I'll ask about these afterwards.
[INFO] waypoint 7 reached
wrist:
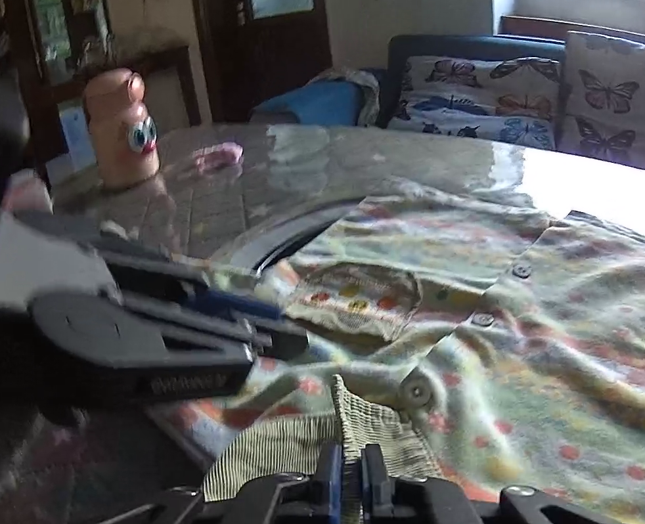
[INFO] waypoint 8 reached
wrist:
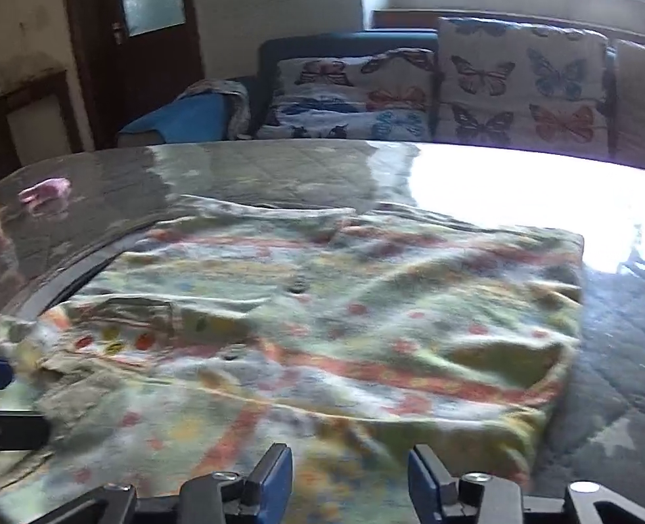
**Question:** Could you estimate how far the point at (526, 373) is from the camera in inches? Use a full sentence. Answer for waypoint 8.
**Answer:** Looking through the camera, the point at (526, 373) is about 8.1 in away.

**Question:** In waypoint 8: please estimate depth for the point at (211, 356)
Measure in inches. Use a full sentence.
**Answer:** In camera coordinates, the point at (211, 356) has a depth of 9.9 in.

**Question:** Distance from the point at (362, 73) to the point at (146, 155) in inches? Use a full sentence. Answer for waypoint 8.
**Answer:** The point at (362, 73) lies at a distance from the point at (146, 155) of about 49.5 in.

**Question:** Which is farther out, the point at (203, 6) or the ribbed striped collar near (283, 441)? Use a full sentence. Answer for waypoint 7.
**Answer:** For the point at (203, 6) versus the ribbed striped collar near (283, 441), the deeper object is the point at (203, 6).

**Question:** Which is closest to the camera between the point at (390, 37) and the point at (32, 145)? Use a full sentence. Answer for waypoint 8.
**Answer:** In the depth comparison of the point at (390, 37) and the point at (32, 145), the closer one is the point at (390, 37).

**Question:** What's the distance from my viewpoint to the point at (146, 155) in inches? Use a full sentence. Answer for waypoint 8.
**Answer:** The point at (146, 155) appears at a camera distance of 24.7 in.

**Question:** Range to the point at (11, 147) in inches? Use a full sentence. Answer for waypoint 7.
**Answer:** The camera sees the point at (11, 147) at a depth of 4.1 in.

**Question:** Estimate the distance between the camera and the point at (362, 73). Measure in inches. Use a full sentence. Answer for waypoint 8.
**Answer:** The point at (362, 73) is at a depth of 66.8 in.

